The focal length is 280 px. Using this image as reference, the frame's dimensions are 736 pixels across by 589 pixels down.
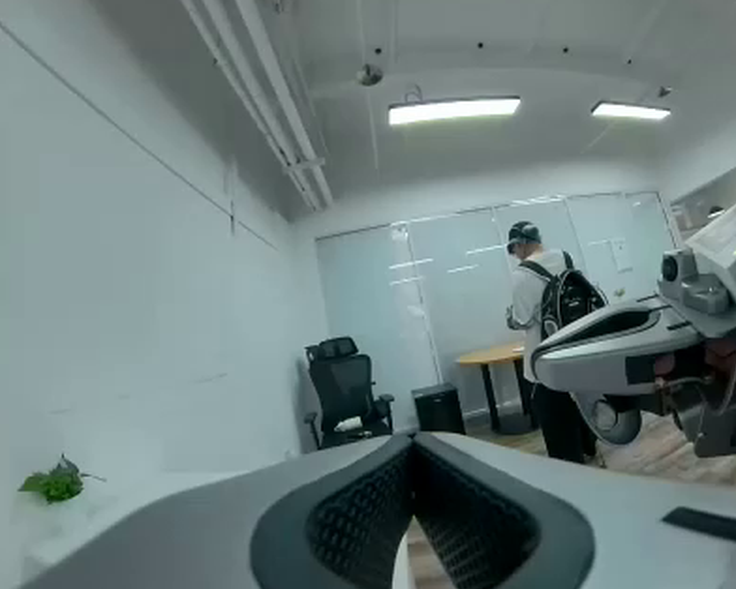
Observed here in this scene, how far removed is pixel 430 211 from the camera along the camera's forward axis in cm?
282.0

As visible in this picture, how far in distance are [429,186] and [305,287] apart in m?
1.65

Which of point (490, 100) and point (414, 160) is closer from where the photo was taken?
point (490, 100)

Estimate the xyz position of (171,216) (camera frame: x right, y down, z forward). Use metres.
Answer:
(-0.928, -0.366, 1.209)

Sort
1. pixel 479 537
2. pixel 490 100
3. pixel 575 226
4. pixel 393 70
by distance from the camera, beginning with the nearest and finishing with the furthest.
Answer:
pixel 479 537 → pixel 490 100 → pixel 393 70 → pixel 575 226

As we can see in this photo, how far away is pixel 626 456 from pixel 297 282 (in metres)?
3.07

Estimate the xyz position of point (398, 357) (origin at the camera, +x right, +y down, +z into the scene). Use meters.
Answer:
(0.296, 0.615, 2.713)

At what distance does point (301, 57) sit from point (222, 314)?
2.16m

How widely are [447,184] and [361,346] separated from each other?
190.9 centimetres

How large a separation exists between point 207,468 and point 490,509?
143.7 centimetres

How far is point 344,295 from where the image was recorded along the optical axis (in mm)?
2807

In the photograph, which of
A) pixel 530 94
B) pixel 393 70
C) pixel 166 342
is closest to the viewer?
pixel 166 342

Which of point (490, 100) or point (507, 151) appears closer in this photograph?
point (490, 100)

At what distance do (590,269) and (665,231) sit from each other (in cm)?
156.4

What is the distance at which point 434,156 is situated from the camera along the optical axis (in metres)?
2.88

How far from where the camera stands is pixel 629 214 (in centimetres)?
265.5

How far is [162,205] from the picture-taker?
1.15 meters

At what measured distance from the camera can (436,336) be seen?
2701 millimetres

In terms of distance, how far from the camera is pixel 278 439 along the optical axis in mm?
1761

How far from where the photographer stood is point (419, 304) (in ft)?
9.00

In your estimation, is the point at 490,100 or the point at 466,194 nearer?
the point at 490,100

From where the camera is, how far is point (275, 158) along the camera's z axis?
2.79 meters

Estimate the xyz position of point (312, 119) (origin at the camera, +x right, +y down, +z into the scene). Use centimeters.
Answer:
(-48.1, -144.3, 214.9)
